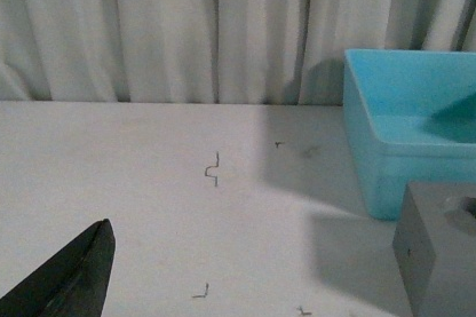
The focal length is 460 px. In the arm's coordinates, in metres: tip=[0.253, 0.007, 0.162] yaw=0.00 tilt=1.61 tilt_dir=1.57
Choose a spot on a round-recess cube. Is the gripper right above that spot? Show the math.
Round-recess cube: pixel (454, 254)
Going straight down, the gripper lands: below the image
Error right in the image ≈ 0.150 m
Error up in the image ≈ 0.172 m
Image right, in the arm's axes = (cos(yaw), sin(yaw)) = (cos(0.00), sin(0.00)) = (1.000, 0.000)
Image up, in the arm's axes = (-sin(yaw), cos(yaw)) = (0.000, 1.000)
Move = error right × image right + error up × image up = 0.150 × (1.000, 0.000) + 0.172 × (0.000, 1.000) = (0.150, 0.172) m
Goal = tip + move = (0.253, 0.007) + (0.150, 0.172) = (0.403, 0.179) m
Length of the move = √(0.150² + 0.172²) = 0.228 m
Lined up (within 0.02 m)? 0.228 ≥ 0.02, so no
